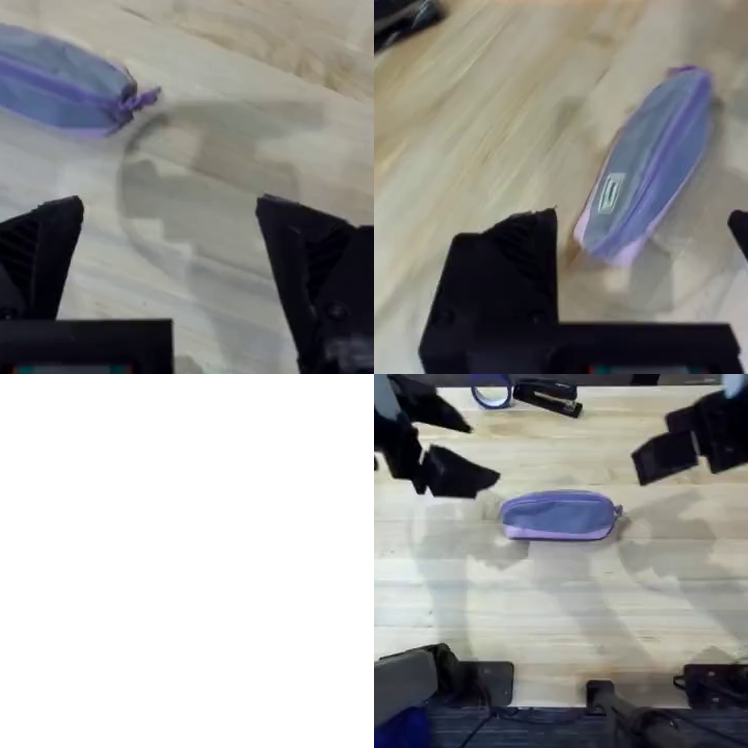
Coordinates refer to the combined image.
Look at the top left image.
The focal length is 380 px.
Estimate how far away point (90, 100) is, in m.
0.341
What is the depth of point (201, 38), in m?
0.403
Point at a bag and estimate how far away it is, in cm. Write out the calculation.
Position in the image: (12, 67)
Endpoints: (4, 108), (32, 31)
Apparent span = √((32 − 4)² + (108 − 31)²) = 82 px
Actual span ≈ 7.6 cm
Distance = focal length × actual span / apparent span = 380 × 7.6 / 82 = 35.2 cm
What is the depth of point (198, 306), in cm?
44.8
